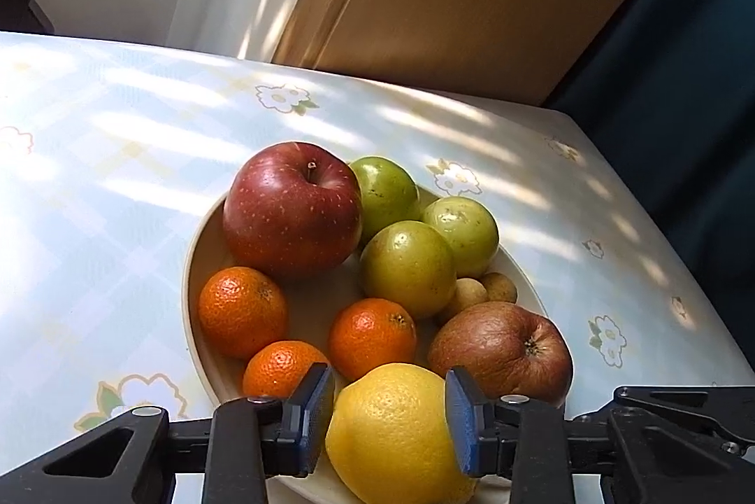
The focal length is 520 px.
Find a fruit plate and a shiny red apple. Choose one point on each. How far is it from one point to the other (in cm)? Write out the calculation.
Fruit plate: pixel (318, 298), depth ≈ 24.9 cm
Shiny red apple: pixel (294, 206), depth ≈ 20.3 cm
Offset across the image ≈ 4.0 cm
Depth offset = 24.9 - 20.3 = 4.6 cm
Total distance = √(offset across the image² + depth offset²) = √(4.0² + 4.6²) = 6.1 cm
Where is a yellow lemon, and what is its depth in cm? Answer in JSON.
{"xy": [388, 444], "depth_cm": 16.8}
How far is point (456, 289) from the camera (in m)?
0.265
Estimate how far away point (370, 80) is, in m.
0.475
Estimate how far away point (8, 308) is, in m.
0.172
